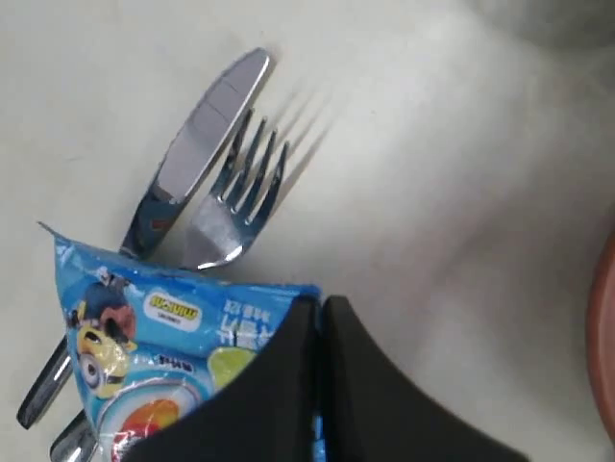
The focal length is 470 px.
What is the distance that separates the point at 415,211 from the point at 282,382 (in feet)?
0.333

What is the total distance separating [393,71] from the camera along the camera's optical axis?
158mm

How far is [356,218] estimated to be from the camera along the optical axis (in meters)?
0.171

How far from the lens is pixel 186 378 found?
148mm

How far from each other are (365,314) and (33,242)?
155mm

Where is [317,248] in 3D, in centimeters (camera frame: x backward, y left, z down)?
(-17.7, -0.4, 1.4)

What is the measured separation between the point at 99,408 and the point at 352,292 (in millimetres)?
94

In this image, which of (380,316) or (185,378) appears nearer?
(185,378)

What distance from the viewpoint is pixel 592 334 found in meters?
0.139

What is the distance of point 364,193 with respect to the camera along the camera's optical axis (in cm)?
16.8

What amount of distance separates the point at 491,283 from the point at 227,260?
0.098m

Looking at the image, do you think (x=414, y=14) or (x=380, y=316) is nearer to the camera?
(x=414, y=14)

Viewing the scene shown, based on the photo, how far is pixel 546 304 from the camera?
157 millimetres

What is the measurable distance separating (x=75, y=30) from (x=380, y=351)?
7.05 inches

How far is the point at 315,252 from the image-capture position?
17.8 cm

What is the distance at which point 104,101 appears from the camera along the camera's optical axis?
19.5 centimetres

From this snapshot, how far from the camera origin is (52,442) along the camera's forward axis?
237 mm

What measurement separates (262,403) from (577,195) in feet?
0.410

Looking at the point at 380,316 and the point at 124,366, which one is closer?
the point at 124,366

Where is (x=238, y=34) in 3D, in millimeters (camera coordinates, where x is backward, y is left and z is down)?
(-172, 25, -64)

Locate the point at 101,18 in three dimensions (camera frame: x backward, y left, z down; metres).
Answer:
(-0.188, 0.081, -0.076)
